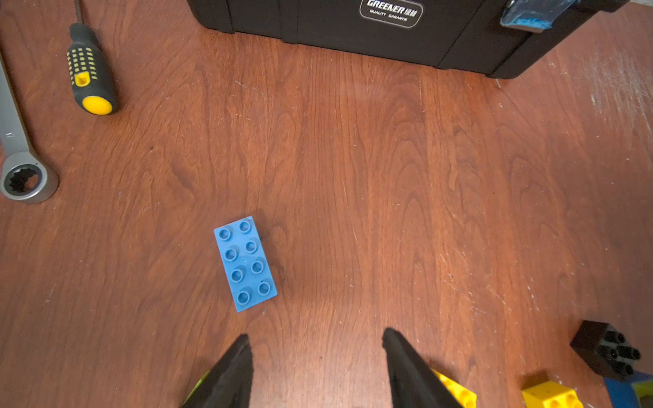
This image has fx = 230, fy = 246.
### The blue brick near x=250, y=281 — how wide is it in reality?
Approximately 0.031m.

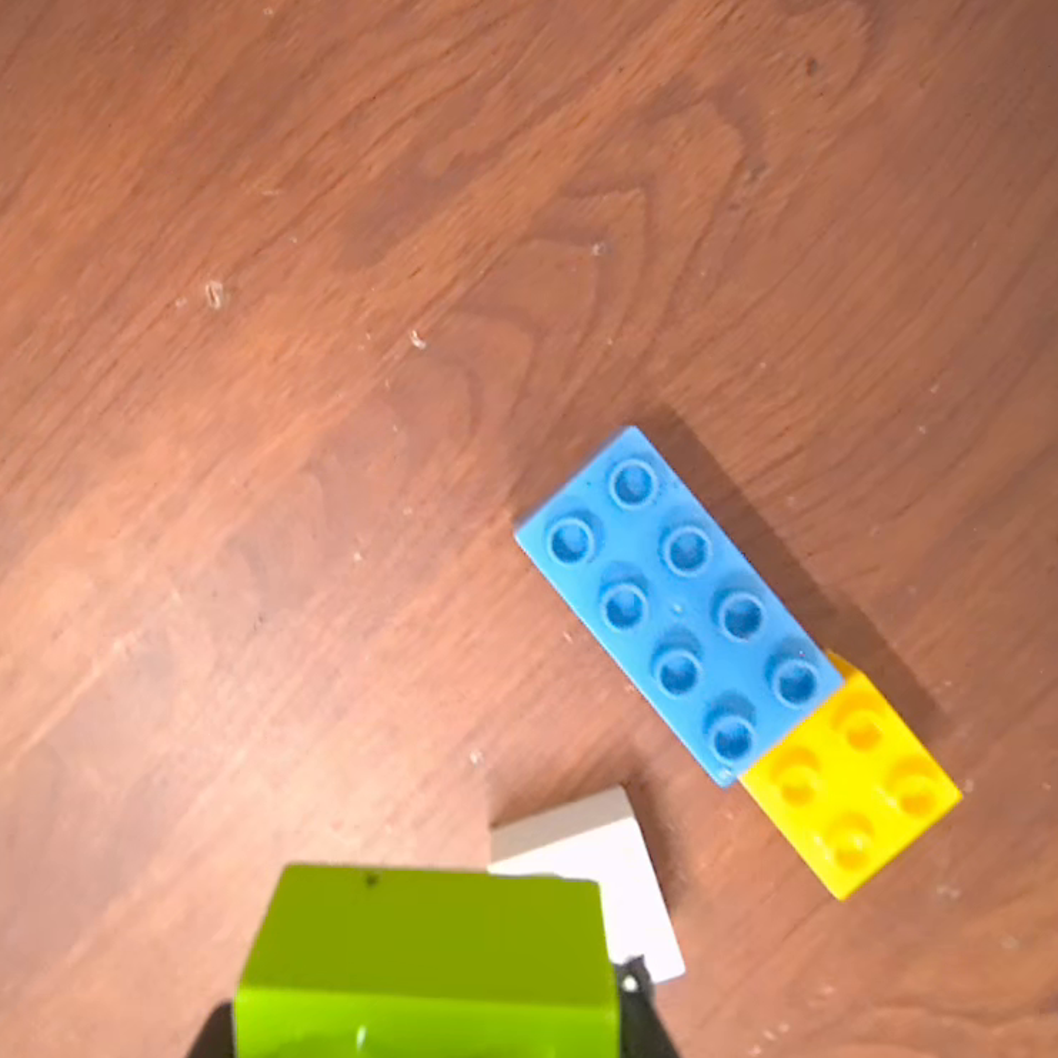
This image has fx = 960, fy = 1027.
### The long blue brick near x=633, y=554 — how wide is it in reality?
Approximately 0.031m.

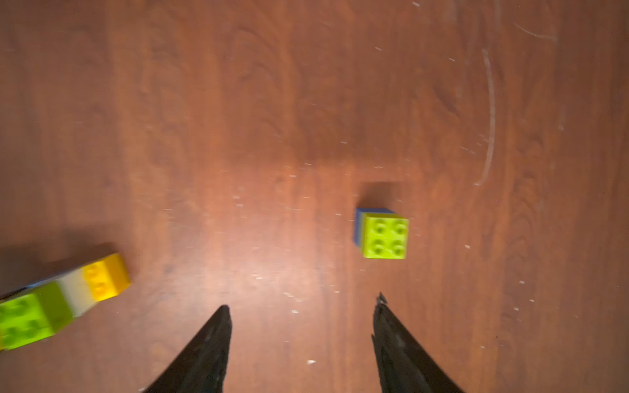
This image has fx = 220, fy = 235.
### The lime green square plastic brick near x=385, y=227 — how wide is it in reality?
Approximately 0.035m.

